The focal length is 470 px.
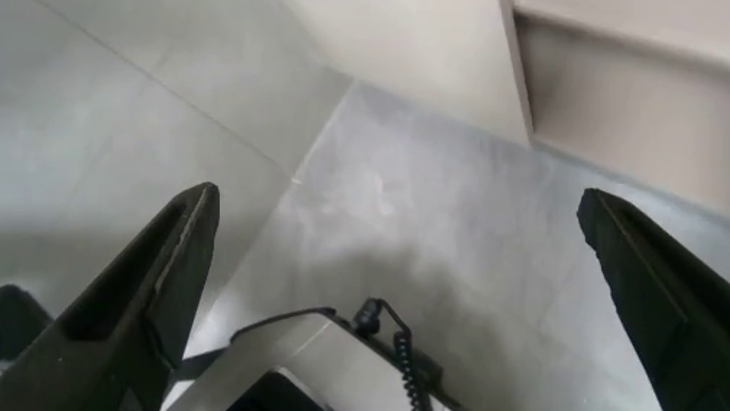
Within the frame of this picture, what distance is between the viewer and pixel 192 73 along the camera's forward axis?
72.1cm

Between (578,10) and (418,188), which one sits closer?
(578,10)

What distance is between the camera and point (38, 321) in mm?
553

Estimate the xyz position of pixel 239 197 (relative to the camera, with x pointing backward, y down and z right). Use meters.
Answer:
(-0.918, -0.015, -0.242)

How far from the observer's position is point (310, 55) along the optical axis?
880 mm

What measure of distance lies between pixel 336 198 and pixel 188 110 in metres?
0.327

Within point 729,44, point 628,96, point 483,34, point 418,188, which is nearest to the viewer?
point 729,44

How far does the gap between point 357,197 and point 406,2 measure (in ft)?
1.559

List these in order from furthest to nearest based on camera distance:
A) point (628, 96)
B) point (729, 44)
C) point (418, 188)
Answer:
point (418, 188), point (628, 96), point (729, 44)

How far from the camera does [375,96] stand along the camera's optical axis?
0.979 meters

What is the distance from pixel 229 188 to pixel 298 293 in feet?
0.784

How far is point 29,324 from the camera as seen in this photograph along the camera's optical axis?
0.549m

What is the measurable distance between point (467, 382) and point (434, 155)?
40.2 cm

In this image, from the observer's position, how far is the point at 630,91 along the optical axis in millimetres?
649

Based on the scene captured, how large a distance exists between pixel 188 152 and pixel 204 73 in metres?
0.134

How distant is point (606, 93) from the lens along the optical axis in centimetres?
66.3

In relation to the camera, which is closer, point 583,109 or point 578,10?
point 578,10

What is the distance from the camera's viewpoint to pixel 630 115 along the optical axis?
2.106 ft

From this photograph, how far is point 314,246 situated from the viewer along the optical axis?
93.6 centimetres

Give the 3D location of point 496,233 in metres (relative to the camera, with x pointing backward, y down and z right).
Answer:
(-0.801, 0.048, 0.222)

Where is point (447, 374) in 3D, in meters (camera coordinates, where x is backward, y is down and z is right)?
(-0.761, 0.273, 0.133)

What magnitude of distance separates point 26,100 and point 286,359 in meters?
0.454

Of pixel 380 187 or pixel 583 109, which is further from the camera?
pixel 380 187
